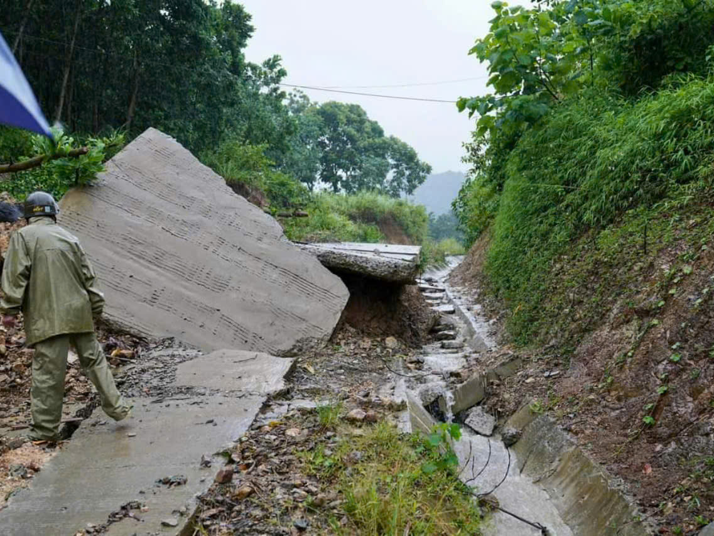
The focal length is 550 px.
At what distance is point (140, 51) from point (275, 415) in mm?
11583

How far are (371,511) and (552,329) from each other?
3158 millimetres

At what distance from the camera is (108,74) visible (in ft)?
41.3

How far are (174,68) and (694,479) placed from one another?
1315 cm

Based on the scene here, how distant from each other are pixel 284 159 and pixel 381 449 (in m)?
26.0

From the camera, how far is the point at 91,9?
11.6 metres

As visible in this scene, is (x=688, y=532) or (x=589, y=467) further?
(x=589, y=467)

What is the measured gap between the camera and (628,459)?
3.11m

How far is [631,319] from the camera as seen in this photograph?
397 cm

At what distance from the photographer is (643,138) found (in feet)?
15.8

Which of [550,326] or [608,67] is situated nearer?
[550,326]

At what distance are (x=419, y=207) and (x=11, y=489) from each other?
25323mm

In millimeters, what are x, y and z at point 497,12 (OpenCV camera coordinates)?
(1650, -2999, 6528)

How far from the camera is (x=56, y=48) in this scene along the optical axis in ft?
38.5

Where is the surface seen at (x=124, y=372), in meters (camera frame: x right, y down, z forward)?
(-1.88, 0.85, 4.47)

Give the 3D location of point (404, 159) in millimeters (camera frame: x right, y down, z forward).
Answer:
(3232, -7314, 37627)

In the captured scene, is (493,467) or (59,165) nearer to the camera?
(493,467)

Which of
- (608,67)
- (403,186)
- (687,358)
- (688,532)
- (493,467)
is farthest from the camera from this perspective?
(403,186)

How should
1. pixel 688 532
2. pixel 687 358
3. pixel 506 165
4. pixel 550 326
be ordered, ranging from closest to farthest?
pixel 688 532 < pixel 687 358 < pixel 550 326 < pixel 506 165

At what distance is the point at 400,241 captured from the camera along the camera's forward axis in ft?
83.0

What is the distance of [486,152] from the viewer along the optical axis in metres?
11.2

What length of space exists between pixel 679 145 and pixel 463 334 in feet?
11.7

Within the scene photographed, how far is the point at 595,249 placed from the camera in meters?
4.95
